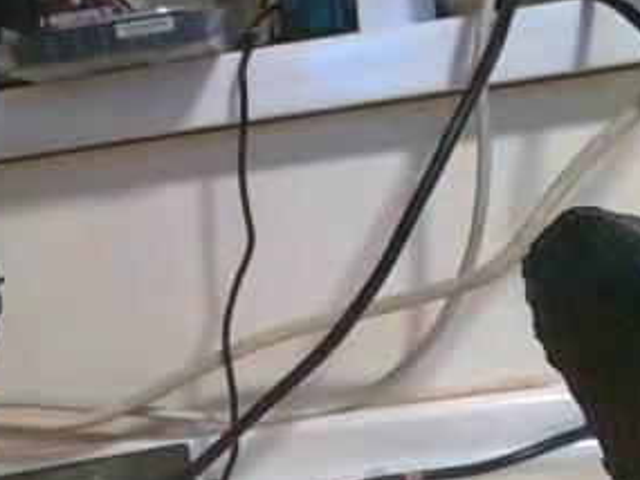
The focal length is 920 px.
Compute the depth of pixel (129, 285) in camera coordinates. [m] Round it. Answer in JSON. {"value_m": 0.49}
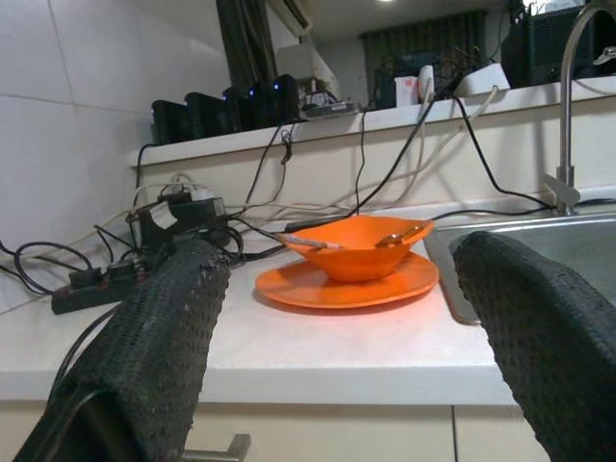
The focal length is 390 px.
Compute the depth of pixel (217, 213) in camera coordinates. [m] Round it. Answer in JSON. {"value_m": 0.84}
